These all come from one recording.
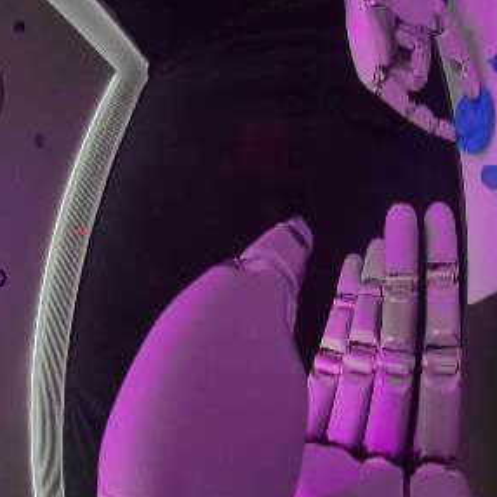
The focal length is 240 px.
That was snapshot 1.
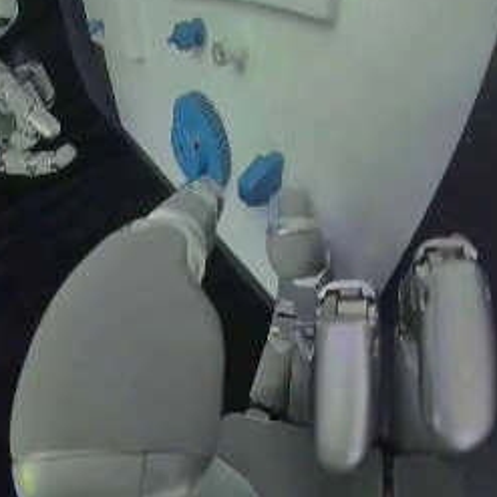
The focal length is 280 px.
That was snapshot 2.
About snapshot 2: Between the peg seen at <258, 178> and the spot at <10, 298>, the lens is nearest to the peg seen at <258, 178>.
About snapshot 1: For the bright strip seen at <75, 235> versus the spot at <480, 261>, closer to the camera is the spot at <480, 261>.
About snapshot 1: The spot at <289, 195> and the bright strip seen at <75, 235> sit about 49 inches from each other.
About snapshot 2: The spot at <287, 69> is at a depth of 5 inches.
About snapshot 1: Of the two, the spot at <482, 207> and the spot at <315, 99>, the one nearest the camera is the spot at <482, 207>.
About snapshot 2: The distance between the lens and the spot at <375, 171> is 5 inches.
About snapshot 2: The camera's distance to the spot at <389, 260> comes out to 5 inches.
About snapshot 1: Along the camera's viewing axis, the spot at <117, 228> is 45 inches out.
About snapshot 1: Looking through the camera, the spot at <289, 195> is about 29 inches away.
